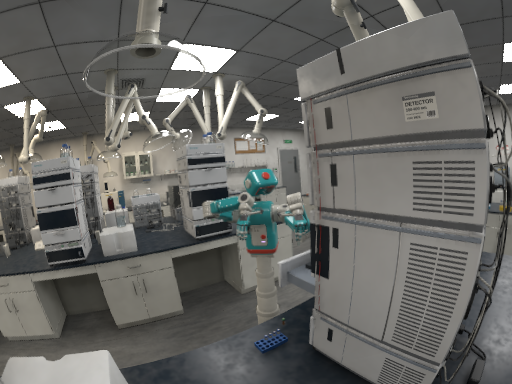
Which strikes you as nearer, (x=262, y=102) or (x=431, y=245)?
(x=431, y=245)

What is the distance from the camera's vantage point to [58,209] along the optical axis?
139.6 centimetres

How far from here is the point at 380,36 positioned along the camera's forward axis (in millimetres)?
343

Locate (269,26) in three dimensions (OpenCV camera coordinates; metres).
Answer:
(0.122, -1.497, 1.663)

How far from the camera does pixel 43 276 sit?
1.273 m

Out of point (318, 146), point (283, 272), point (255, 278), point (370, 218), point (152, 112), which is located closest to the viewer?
point (370, 218)

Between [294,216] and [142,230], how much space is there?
7.932 ft

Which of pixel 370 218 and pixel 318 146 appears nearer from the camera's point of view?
pixel 370 218

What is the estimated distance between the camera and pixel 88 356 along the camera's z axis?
337 millimetres

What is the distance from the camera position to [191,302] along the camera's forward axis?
2322mm

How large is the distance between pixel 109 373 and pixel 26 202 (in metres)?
3.320

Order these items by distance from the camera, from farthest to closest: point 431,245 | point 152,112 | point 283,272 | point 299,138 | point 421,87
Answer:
point 299,138 → point 152,112 → point 283,272 → point 431,245 → point 421,87

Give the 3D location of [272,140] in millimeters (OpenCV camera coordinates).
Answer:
(552, -1722, 7416)

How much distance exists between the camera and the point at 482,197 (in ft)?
0.788

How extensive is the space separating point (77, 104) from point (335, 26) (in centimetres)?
361.6

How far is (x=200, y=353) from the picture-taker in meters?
0.674

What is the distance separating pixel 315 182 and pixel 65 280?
277.6cm

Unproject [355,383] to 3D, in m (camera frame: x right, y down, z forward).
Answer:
(0.301, 0.580, 0.463)

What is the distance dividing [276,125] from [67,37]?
6343 mm

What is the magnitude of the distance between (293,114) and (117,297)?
534.9cm

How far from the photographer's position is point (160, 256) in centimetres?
189.9

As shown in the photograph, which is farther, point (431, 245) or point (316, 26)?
point (316, 26)

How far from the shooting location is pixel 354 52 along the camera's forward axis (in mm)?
408
